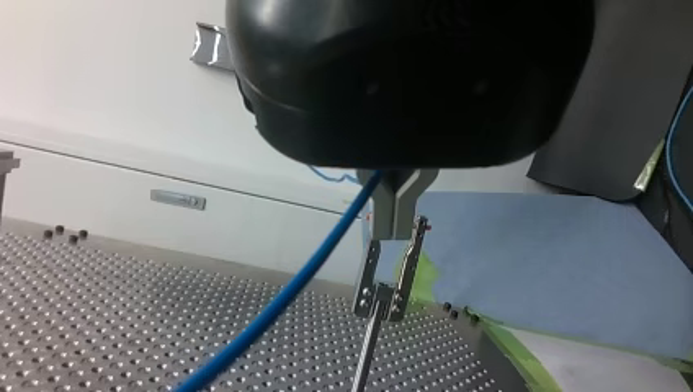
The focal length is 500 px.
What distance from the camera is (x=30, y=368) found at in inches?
13.23

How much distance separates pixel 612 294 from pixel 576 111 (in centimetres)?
54.5

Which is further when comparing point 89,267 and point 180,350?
point 89,267

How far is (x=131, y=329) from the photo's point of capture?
425mm

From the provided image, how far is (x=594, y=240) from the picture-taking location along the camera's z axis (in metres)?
1.062

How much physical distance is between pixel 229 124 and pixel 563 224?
0.895 metres

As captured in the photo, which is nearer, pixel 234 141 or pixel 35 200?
pixel 35 200

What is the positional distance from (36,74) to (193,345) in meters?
1.192

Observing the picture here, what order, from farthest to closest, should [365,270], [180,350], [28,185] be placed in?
[28,185] → [180,350] → [365,270]

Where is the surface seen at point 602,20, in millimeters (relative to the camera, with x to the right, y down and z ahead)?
(628, -480, 1252)

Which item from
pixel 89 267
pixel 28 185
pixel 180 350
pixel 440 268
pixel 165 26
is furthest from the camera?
pixel 165 26

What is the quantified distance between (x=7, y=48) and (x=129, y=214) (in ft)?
1.980

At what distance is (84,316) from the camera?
16.90 inches

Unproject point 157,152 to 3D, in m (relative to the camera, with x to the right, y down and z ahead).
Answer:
(-0.519, -0.157, 1.328)

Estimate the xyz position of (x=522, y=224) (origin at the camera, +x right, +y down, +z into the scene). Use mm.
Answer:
(376, 29, 1101)

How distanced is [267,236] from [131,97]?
56.9 cm

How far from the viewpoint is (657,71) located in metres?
1.140

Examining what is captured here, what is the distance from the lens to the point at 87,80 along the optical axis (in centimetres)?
130.5

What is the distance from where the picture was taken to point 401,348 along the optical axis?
52.2 centimetres

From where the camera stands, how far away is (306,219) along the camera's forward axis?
1.142m

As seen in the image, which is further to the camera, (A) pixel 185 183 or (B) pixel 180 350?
(A) pixel 185 183

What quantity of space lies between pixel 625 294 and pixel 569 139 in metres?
0.490

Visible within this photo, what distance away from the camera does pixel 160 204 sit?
1.100 metres
